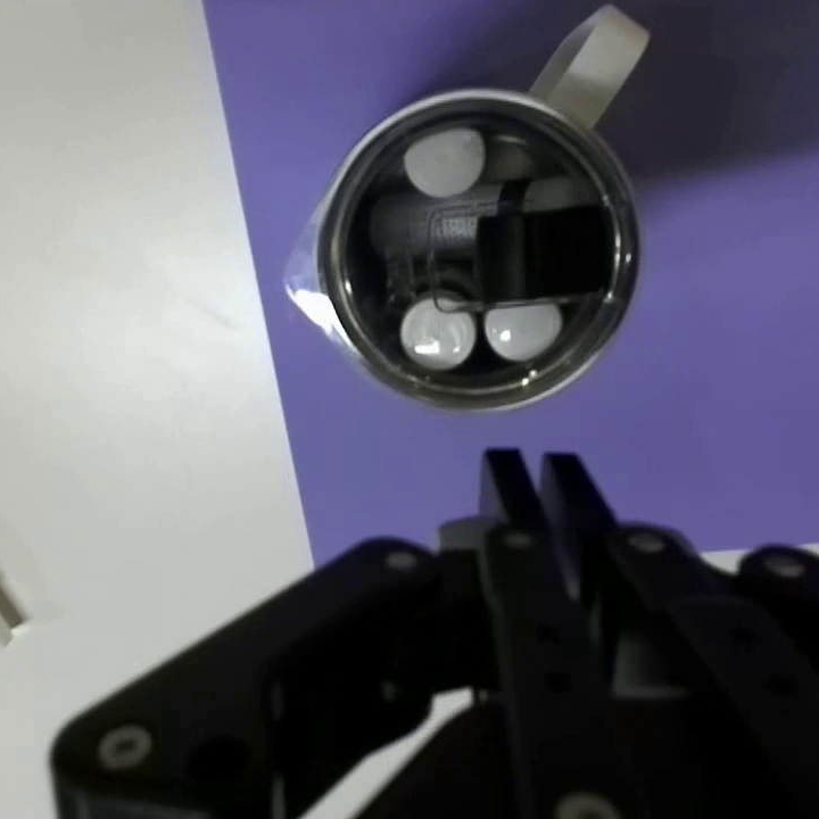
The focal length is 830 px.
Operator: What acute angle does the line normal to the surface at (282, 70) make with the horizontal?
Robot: Around 89°.
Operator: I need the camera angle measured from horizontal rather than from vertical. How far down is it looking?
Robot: Around 68°.
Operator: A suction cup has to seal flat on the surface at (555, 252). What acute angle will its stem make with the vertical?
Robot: Around 8°.
